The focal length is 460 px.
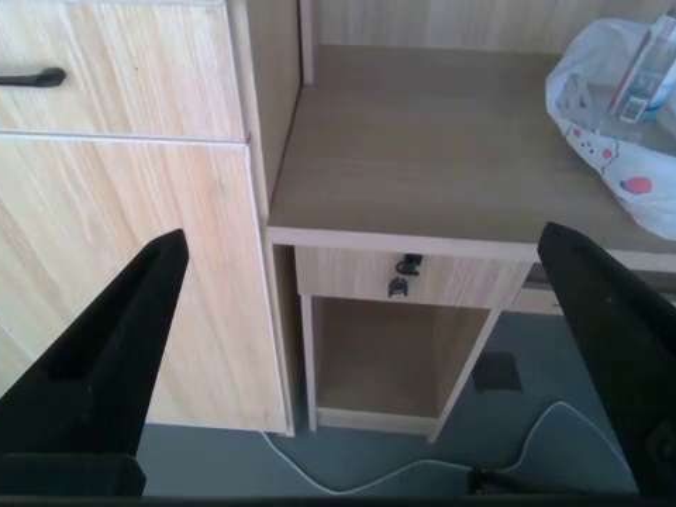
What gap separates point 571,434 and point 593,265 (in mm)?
1180

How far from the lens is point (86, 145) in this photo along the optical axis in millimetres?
459

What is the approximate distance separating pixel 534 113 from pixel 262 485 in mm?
903

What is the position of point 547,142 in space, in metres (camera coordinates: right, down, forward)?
(0.292, -0.153, 0.655)

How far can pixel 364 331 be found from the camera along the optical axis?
1111mm

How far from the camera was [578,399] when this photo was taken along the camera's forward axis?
1.14 metres

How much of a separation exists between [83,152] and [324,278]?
31.8 centimetres

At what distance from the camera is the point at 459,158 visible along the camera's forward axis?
0.63m

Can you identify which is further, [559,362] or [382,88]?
[559,362]

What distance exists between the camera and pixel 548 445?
107.6cm

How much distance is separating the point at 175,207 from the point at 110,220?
8.8 centimetres

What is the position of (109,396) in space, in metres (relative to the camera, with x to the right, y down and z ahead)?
(-0.042, 0.027, 0.082)

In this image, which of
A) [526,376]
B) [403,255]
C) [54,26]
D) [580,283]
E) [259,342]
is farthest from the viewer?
[526,376]

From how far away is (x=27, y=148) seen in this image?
46.4cm

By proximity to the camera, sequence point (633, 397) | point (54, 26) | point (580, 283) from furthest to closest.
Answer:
point (54, 26) > point (580, 283) > point (633, 397)

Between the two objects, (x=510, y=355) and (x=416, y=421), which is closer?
(x=416, y=421)

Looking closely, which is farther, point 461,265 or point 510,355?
point 510,355

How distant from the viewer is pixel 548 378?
3.843ft

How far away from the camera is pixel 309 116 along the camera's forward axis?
680mm

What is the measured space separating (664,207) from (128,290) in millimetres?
591

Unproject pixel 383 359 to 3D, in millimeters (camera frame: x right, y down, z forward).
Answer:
(106, 251, 1066)

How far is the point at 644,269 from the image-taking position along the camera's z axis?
1.779ft

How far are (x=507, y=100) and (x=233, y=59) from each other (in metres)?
0.48
